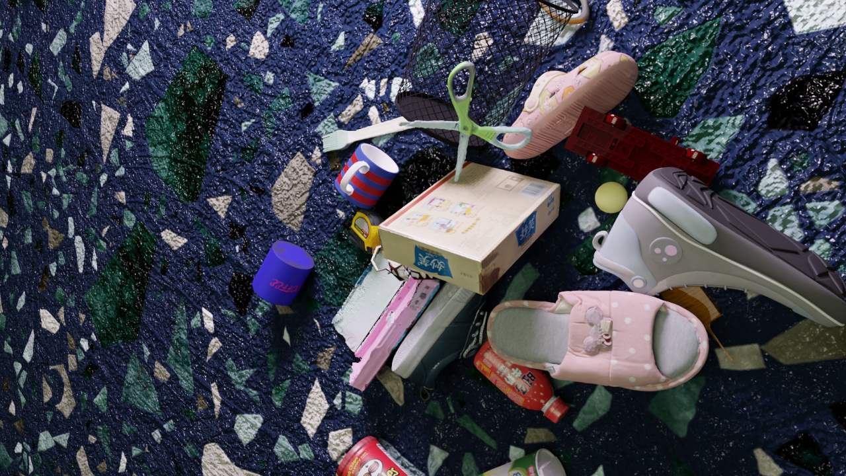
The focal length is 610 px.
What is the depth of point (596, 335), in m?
0.697
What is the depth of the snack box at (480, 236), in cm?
79.4
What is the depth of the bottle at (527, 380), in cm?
83.3
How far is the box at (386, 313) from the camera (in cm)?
96.9
